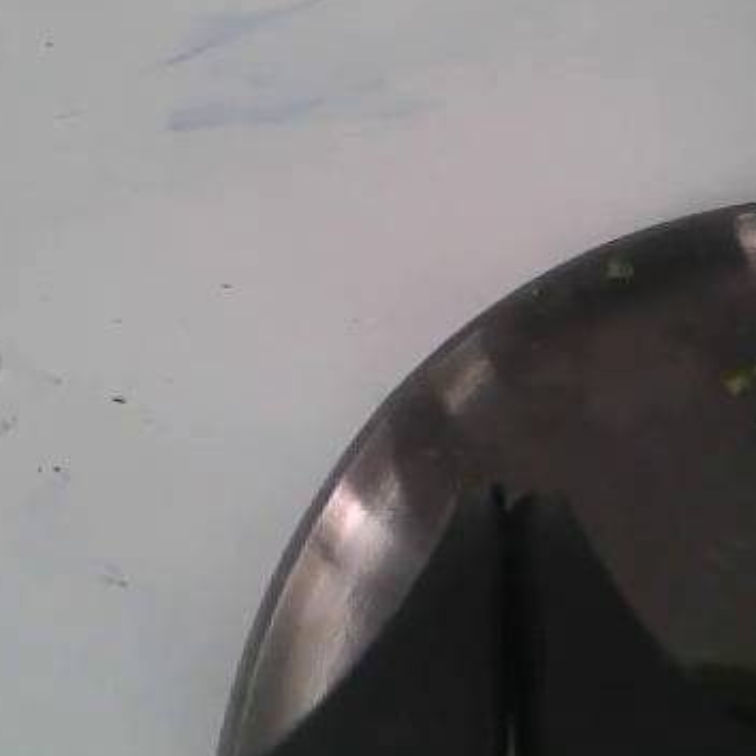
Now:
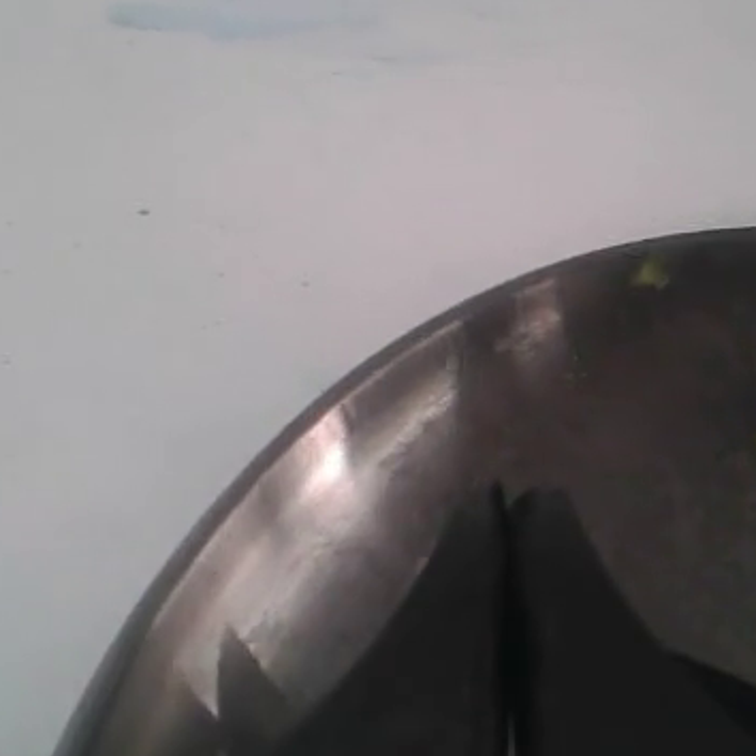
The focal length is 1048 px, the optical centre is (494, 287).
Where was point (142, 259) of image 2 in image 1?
[231, 323]
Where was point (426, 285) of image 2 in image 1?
[448, 303]
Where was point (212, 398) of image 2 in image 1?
[300, 423]
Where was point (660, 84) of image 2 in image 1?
[625, 86]
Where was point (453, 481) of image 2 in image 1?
[482, 458]
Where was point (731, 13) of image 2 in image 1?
[684, 4]
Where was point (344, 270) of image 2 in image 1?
[384, 303]
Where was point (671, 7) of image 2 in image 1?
[630, 9]
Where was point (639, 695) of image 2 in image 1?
on the gripper
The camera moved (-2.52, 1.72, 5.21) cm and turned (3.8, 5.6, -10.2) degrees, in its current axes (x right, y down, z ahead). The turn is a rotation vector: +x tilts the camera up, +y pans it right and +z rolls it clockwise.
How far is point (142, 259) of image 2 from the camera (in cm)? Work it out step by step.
In image 1: (231, 323)
Lens distortion: small
With the camera's turn undone = (231, 323) rotated by (-3.8, -5.6, 10.2) degrees = (110, 337)
Parallax in y = 337 - 259 = 78 px
Pixels from centre = 337 - 287 = 50 px
Depth = (focal length × move down - pixels from centre × move ahead) / parallax = (1048 × 1.72 - 50 × 5.21) / 78 = (1802.56 - 260.5) / 78 = 1542.06 / 78 = 19.8 cm
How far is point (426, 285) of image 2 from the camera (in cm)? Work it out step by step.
In image 1: (448, 303)
Lens distortion: small
With the camera's turn undone = (448, 303) rotated by (-3.8, -5.6, 10.2) degrees = (336, 355)
Parallax in x = 336 - 426 = -90 px
Pixels from centre = 336 - 494 = -158 px
Depth = (focal length × move right - pixels from centre × move ahead) / parallax = (1048 × (-2.52) - (-158) × 5.21) / (-90) = (-2640.96 - (-823.18)) / (-90) = -1817.78 / (-90) = 20.2 cm
